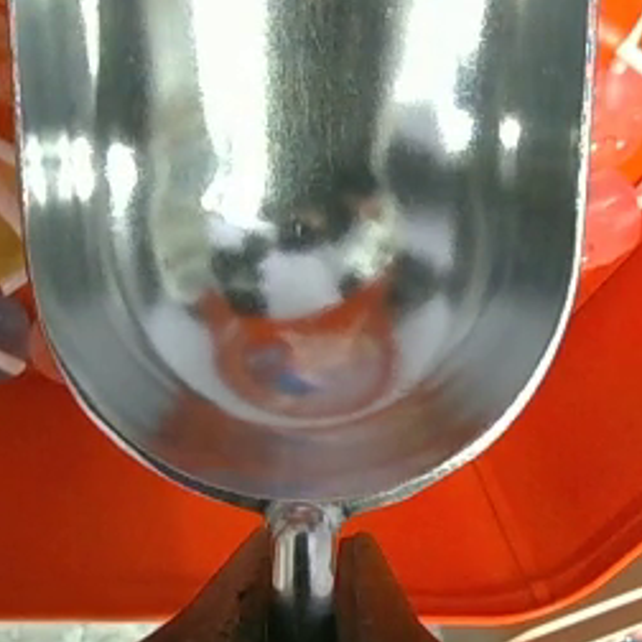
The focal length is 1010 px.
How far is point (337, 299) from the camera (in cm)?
11.5
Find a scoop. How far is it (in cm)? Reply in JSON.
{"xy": [301, 100], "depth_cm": 11.1}
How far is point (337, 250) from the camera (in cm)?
11.5
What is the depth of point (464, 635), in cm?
25.2
